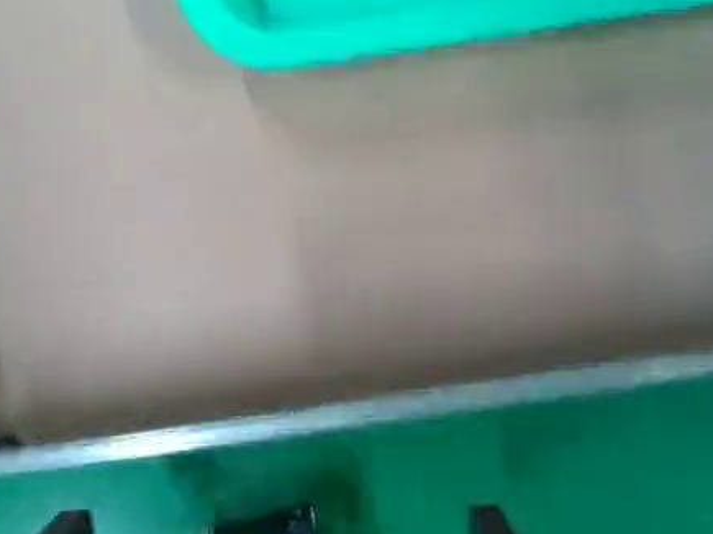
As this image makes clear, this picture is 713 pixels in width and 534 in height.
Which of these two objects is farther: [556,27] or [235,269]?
[235,269]

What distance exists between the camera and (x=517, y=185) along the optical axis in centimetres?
25.6

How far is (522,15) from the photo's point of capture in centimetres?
22.2

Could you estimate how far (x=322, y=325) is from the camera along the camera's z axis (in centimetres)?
25.3

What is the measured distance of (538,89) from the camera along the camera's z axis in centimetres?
25.8

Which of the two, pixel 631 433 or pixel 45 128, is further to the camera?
pixel 45 128

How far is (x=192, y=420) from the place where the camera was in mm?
251

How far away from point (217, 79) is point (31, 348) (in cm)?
13.4

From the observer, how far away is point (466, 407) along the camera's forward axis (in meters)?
0.185

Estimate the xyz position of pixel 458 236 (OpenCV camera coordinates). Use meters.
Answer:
(0.040, -0.012, 0.255)

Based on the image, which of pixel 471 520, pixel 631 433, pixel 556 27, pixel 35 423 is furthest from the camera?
pixel 35 423

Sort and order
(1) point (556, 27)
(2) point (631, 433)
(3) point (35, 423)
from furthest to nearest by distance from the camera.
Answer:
1. (3) point (35, 423)
2. (1) point (556, 27)
3. (2) point (631, 433)

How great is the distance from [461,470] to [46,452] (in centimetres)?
12.6

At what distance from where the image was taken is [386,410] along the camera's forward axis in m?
0.188

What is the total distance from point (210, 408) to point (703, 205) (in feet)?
0.691

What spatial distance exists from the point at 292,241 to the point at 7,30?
150mm

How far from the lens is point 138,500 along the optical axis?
0.612 ft

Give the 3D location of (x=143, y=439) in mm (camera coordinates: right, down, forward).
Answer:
(-65, 53, 188)

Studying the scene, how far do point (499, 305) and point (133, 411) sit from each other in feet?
0.502

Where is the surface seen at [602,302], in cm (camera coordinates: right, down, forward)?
(9.6, 1.4, 25.4)

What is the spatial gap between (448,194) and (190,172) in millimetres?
104

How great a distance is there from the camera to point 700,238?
10.04 inches
